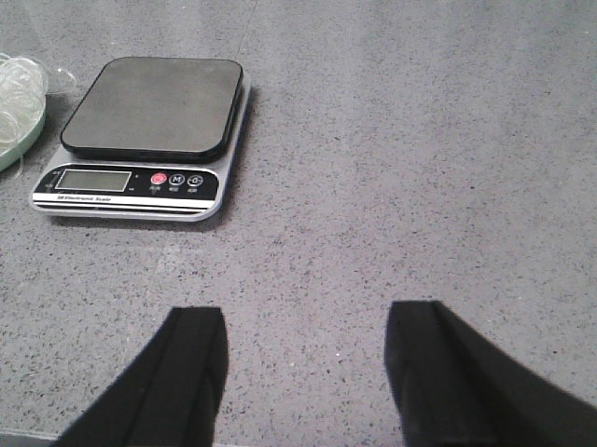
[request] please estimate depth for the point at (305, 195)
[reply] 379 millimetres.
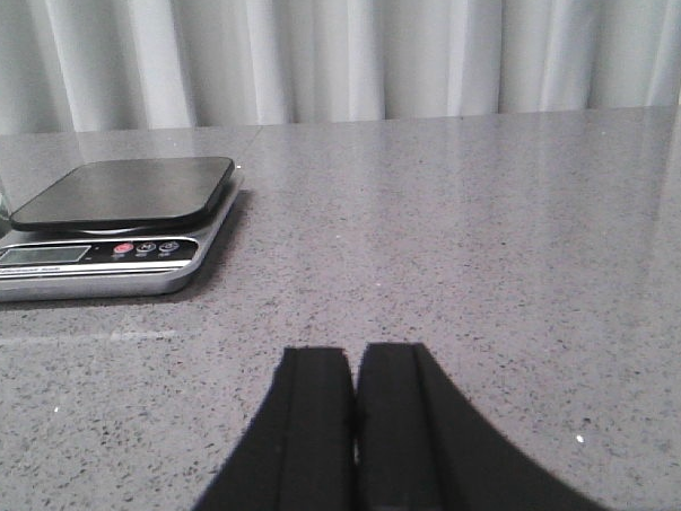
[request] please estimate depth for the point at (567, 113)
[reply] 737 millimetres.
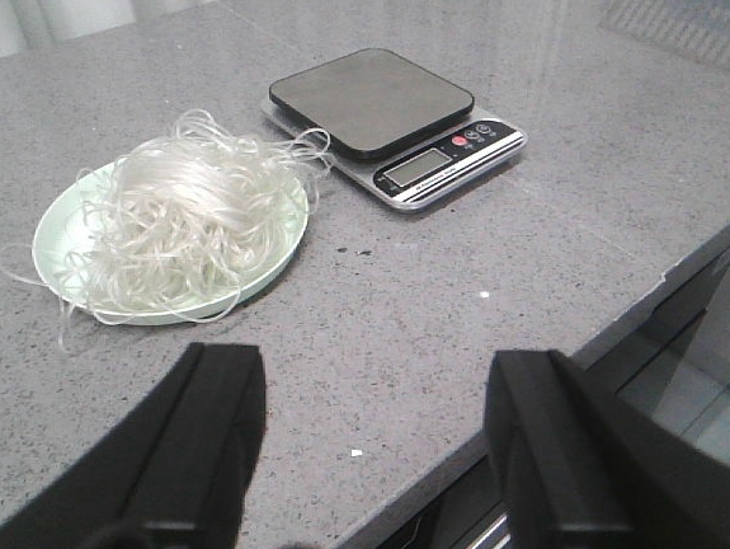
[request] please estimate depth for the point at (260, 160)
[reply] 421 millimetres.
